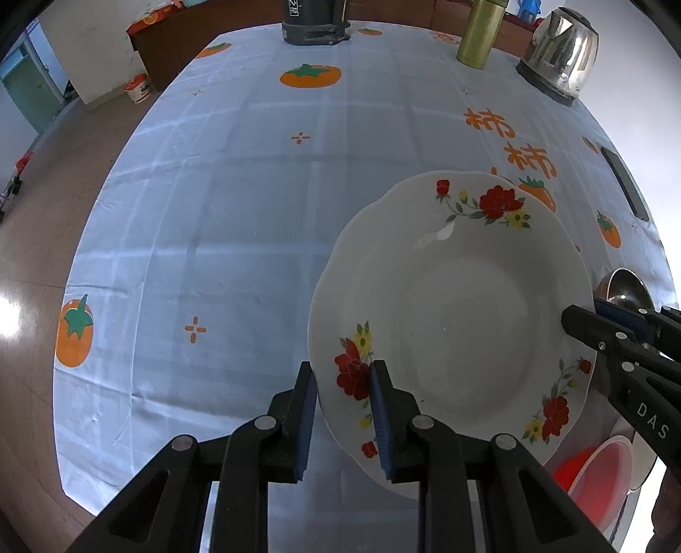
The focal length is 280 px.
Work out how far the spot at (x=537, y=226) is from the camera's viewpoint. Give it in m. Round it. I'd say 0.14 metres.
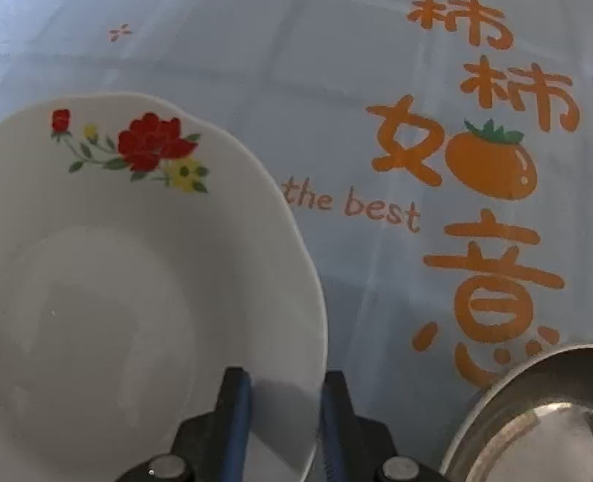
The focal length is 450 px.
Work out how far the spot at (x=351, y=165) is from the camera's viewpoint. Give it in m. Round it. I'd say 0.24 metres.
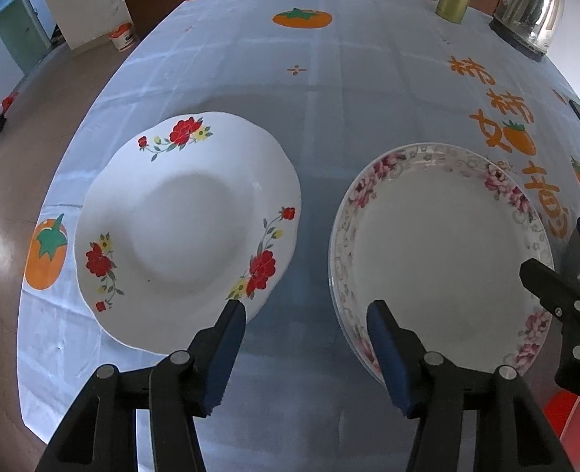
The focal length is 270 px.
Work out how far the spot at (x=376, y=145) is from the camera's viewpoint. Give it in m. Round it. I'd say 0.21 metres.
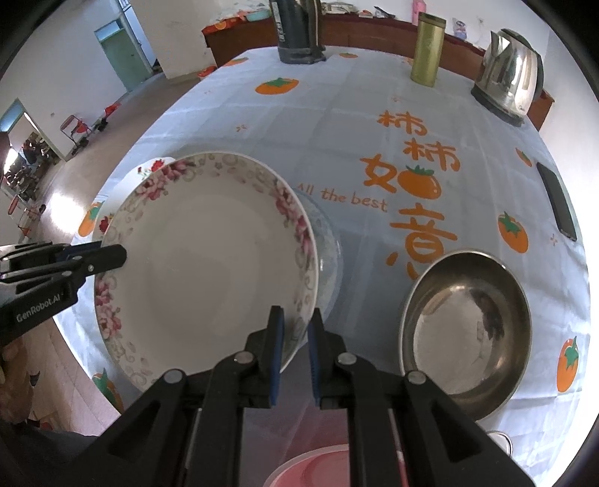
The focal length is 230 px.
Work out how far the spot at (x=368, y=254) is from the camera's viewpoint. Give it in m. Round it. I'd say 0.21 metres.
